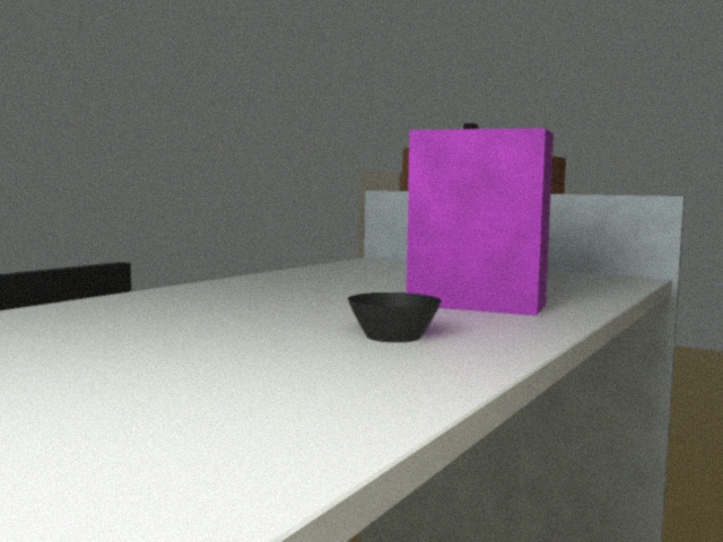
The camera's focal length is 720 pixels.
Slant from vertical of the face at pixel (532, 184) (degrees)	0°
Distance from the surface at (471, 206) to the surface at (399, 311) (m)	0.28 meters
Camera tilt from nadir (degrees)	83°
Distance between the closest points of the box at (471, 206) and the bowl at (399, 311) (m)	0.16 meters
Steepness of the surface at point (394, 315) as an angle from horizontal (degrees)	65°
